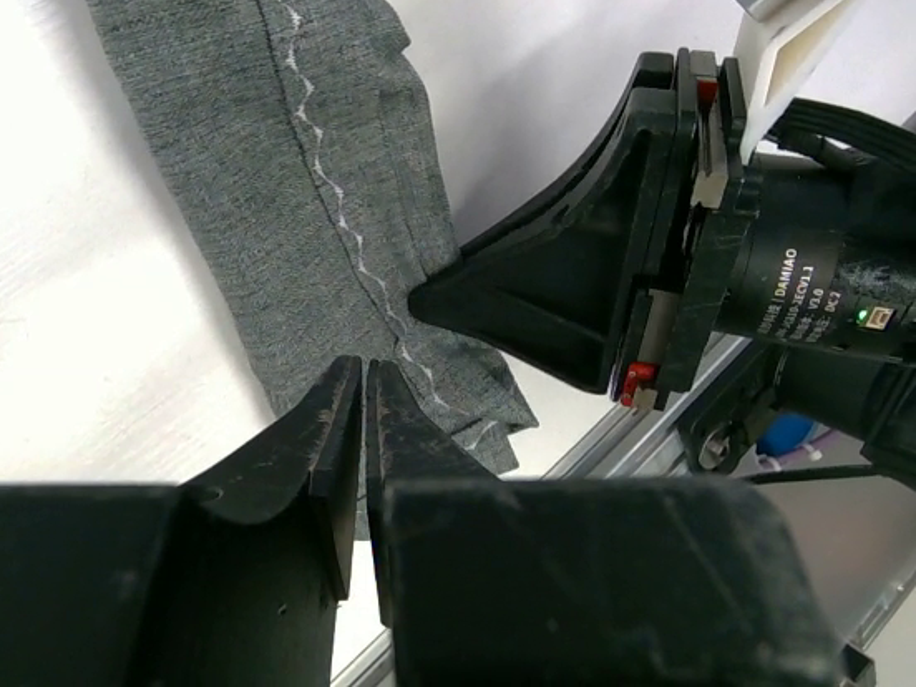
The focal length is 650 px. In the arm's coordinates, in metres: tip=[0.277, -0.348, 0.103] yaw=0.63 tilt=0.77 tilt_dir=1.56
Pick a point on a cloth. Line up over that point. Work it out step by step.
Cloth: at (254, 47)
Going straight down, the gripper lands at: (256, 291)
Offset right in the picture ~ -0.002 m
Offset up in the picture ~ 0.073 m
Picture right, in the arm's axes = (cos(yaw), sin(yaw)) = (cos(0.63), sin(0.63)) = (0.808, 0.589)
Picture up, in the arm's axes = (-sin(yaw), cos(yaw)) = (-0.589, 0.808)
Move = offset right * picture right + offset up * picture up = -0.002 * (0.808, 0.589) + 0.073 * (-0.589, 0.808) = (-0.045, 0.058) m
Goal = tip + move = (0.277, -0.348) + (-0.045, 0.058) = (0.232, -0.290) m
Distance to move = sqrt((-0.045)**2 + 0.058**2) = 0.073 m
Lined up before the move (within 0.02 m)? 0.073 >= 0.02, so no
